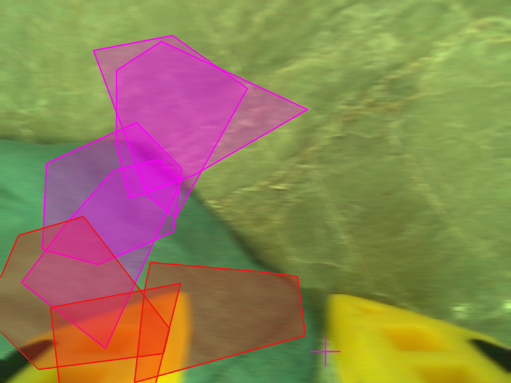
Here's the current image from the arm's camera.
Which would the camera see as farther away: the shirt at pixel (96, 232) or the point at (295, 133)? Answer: the shirt at pixel (96, 232)
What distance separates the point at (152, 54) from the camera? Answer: approximately 8.8 cm
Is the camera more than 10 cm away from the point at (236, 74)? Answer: no
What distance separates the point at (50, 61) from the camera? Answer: approximately 9.8 cm
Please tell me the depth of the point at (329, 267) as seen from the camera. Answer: approximately 8.8 cm
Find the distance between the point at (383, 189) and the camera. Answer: approximately 7.9 cm
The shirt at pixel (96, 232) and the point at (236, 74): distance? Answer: approximately 6.9 cm
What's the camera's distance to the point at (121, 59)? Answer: approximately 9.1 cm
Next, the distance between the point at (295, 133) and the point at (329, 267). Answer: approximately 3.9 cm
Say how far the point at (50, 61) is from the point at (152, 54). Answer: approximately 3.7 cm
